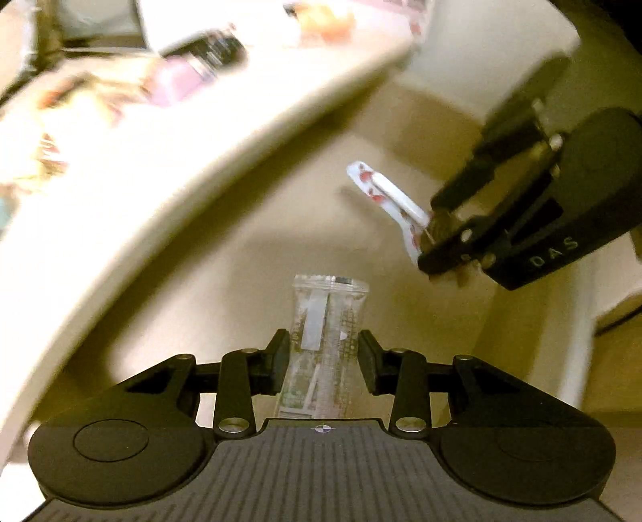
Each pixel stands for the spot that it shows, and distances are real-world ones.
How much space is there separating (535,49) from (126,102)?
13.33 inches

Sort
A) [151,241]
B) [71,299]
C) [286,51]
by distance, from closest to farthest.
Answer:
1. [71,299]
2. [151,241]
3. [286,51]

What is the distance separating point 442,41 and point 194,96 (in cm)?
24.7

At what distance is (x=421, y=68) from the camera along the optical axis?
0.874 ft

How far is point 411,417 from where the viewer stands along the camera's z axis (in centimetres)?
6.0

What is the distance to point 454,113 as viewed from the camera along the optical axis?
0.240m

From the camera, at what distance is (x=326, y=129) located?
30.8 cm

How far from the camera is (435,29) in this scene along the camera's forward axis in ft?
0.717

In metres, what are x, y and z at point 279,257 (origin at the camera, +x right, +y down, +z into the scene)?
(-0.032, 0.002, 0.228)

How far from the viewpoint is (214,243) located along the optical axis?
22.9 centimetres

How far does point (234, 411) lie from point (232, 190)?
0.735ft

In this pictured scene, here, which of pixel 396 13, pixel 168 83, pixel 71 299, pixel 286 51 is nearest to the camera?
pixel 71 299

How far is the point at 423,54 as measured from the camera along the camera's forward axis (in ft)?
0.818

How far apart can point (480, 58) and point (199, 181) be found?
28.7 cm

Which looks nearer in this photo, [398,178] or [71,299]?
[71,299]

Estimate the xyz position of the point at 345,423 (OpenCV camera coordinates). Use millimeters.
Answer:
(5, 38, 60)

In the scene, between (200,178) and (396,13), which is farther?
(396,13)

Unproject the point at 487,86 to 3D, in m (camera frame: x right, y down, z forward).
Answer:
(0.172, -0.174, 0.238)

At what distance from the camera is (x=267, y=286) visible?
215 millimetres

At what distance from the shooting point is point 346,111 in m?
0.309

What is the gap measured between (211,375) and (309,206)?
7.39 inches

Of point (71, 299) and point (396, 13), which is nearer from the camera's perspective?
point (71, 299)
